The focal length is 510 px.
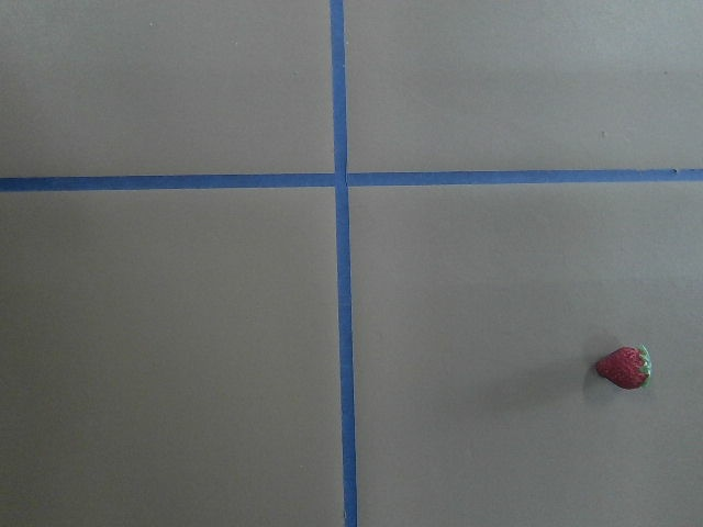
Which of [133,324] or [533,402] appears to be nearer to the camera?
[133,324]

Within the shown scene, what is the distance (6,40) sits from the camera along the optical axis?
0.361m

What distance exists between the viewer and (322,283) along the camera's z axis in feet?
1.255

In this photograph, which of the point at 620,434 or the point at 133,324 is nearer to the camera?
the point at 133,324

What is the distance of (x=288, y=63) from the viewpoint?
378 mm

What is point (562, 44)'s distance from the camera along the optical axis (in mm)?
395

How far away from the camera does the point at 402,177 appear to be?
38.6 cm

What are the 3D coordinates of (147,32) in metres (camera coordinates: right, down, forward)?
(-0.148, -0.170, 0.369)

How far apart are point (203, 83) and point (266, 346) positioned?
19.8cm

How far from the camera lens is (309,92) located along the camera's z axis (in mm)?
379

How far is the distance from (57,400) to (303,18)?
33.2cm

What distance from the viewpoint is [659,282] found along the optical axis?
1.329 feet

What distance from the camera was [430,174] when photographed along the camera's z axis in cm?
38.8

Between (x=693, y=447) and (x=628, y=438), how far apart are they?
0.056m

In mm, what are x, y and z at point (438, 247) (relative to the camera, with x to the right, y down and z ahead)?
(66, -15, 390)

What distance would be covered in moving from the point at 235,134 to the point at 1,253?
0.187 meters

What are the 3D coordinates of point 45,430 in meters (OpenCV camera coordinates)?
(-0.221, 0.119, 0.367)

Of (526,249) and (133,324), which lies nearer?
(133,324)

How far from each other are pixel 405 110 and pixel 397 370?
197mm

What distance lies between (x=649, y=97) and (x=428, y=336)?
25.7 cm

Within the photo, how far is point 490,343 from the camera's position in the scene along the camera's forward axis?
39.4cm
